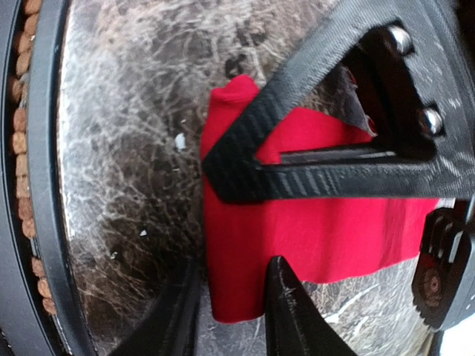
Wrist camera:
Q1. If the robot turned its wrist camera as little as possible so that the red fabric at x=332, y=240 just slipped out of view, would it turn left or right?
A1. left

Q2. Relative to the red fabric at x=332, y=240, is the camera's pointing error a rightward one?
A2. no

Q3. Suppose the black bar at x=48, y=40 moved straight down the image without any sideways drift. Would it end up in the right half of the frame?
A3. no

